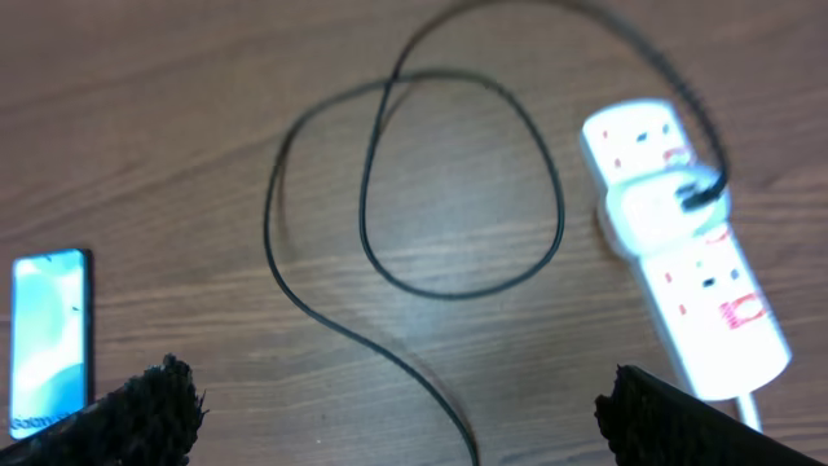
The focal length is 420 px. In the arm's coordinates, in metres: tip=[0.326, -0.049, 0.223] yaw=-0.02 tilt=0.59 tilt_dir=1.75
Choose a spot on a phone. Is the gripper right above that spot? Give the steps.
Phone: pixel (49, 390)
Spot straight below the gripper: (451, 321)
Gap right in the picture ~ -0.345 m
Gap up in the picture ~ -0.063 m
Picture right, in the arm's axes = (cos(yaw), sin(yaw)) = (cos(-0.02), sin(-0.02)) = (1.000, -0.020)
Picture up, in the arm's axes = (-sin(yaw), cos(yaw)) = (0.020, 1.000)
Move = gap right * picture right + gap up * picture up = -0.345 * (1.000, -0.020) + (-0.063) * (0.020, 1.000) = (-0.346, -0.056) m
Target = tip + move = (0.326, -0.049) + (-0.346, -0.056) = (-0.020, -0.105) m
Distance to move = sqrt((-0.346)**2 + (-0.056)**2) = 0.351 m
Lined up (within 0.02 m)? 0.351 >= 0.02, so no
